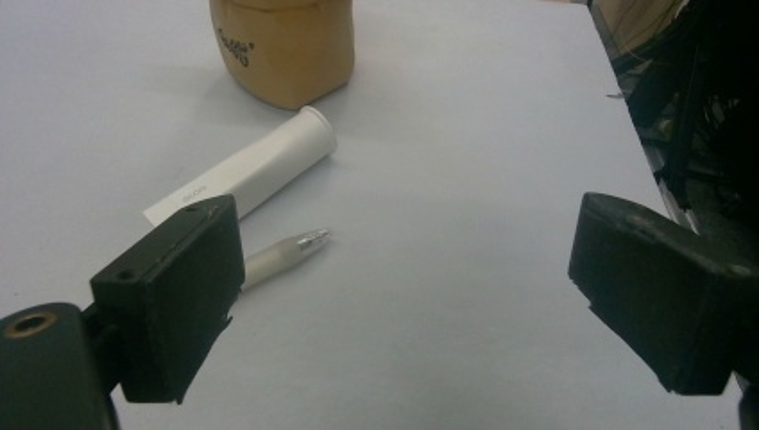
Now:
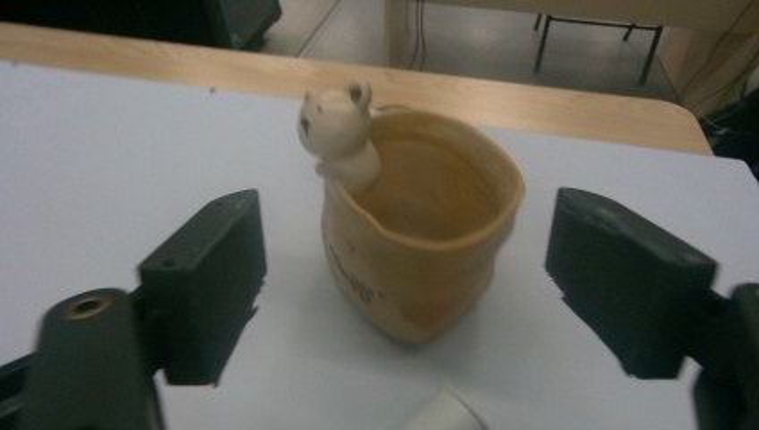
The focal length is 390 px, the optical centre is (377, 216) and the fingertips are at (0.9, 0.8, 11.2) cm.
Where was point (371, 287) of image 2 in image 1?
[243, 40]
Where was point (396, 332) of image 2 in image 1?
[274, 97]
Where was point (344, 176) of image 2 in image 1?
out of view
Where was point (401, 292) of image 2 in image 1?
[265, 34]
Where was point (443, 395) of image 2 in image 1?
[301, 112]
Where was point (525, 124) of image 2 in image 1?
out of view
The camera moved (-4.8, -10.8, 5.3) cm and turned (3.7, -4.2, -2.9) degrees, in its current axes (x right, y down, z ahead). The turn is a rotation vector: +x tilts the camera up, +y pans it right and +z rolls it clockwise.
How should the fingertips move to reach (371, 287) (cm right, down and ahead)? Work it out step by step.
In image 1: (243, 40)
Lens distortion: small
Corrected for the turn = (243, 40) rotated by (-3.7, 4.2, 2.9) degrees = (285, 67)
Disparity in y = 67 - 287 = -220 px
Pixels from centre = 67 - 216 = -149 px
Depth = (focal length * move down - pixels from centre * move ahead) / disparity = (390 * (-10.8) - (-149) * 5.3) / (-220) = (-4212 - (-789.7)) / (-220) = -3422.3 / (-220) = 15.6 cm
Right of the camera = (x - centre x) * depth / focal length = (371 - 377) * 15.6 / 390 = -0.2 cm
Down from the camera = (y - centre y) * depth / focal length = (287 - 216) * 15.6 / 390 = 2.8 cm
From the fingertips = (right, down, depth) - fingertips = (-0.2, 2.8, 15.6) - (0.9, 0.8, 11.2) = (-1.1, 2.0, 4.4) cm
Between the fingers? no
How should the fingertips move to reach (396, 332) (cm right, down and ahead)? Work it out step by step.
In image 1: (274, 97)
Lens distortion: small
Corrected for the turn = (274, 97) rotated by (-3.7, 4.2, 2.9) degrees = (311, 122)
Disparity in y = 122 - 332 = -210 px
Pixels from centre = 122 - 216 = -94 px
Depth = (focal length * move down - pixels from centre * move ahead) / disparity = (390 * (-10.8) - (-94) * 5.3) / (-210) = (-4212 - (-498.2)) / (-210) = -3713.8 / (-210) = 17.7 cm
Right of the camera = (x - centre x) * depth / focal length = (396 - 377) * 17.7 / 390 = 0.9 cm
Down from the camera = (y - centre y) * depth / focal length = (332 - 216) * 17.7 / 390 = 5.3 cm
From the fingertips = (right, down, depth) - fingertips = (0.9, 5.3, 17.7) - (0.9, 0.8, 11.2) = (0.0, 4.5, 6.5) cm
Between the fingers? no
